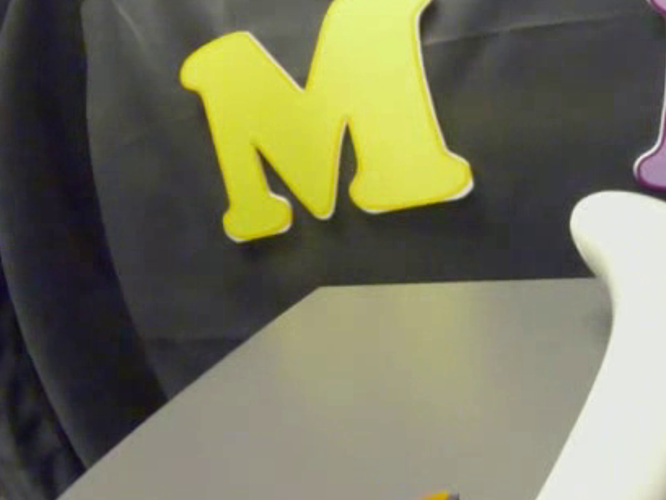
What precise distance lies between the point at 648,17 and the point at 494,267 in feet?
1.190

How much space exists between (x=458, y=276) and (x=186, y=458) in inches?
17.36

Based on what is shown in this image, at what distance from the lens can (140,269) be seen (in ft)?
2.812

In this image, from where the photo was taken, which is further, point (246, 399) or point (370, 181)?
point (370, 181)

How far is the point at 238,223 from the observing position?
0.727 m

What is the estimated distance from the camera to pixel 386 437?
8.05 inches

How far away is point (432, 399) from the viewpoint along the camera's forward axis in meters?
0.222

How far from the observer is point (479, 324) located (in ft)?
0.927

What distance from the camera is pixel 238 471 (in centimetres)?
21.2

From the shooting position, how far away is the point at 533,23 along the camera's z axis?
1.543ft

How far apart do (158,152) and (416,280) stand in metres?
0.457

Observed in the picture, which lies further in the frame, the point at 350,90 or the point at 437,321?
the point at 350,90

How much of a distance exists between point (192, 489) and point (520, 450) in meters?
0.147

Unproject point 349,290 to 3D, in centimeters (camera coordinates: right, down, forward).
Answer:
(1.3, 3.6, 41.2)

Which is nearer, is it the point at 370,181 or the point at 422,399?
the point at 422,399

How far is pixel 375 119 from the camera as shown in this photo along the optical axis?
59.0 centimetres

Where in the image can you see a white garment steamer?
(644, 386)

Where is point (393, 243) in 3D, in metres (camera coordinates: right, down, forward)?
(0.073, -0.008, 0.630)
